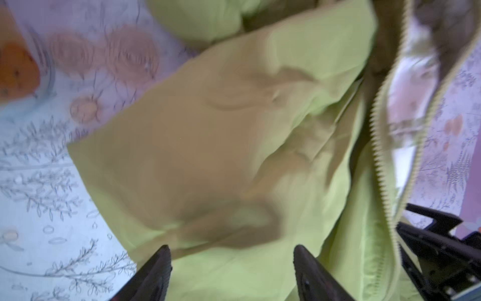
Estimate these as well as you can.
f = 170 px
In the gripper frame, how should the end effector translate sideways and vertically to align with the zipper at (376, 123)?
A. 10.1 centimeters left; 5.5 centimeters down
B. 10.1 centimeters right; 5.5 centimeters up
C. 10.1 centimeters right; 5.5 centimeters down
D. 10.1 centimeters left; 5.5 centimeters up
B
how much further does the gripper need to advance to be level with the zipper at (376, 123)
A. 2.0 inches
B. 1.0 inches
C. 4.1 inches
A
